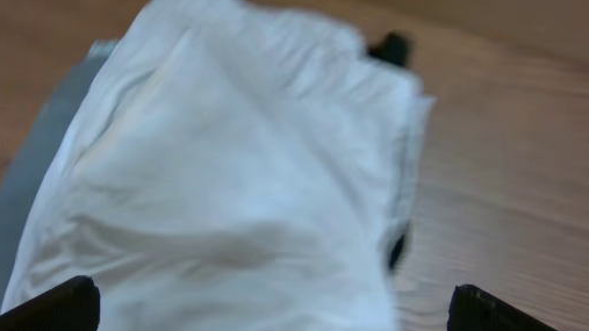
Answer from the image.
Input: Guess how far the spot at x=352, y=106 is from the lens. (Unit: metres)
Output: 0.295 m
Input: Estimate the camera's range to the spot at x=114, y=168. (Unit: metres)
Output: 0.262 m
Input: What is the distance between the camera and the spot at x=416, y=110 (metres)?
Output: 0.307 m
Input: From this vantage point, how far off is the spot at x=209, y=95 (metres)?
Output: 0.271 m
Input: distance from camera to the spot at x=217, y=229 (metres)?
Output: 0.271 m
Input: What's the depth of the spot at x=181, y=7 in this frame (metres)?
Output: 0.296 m
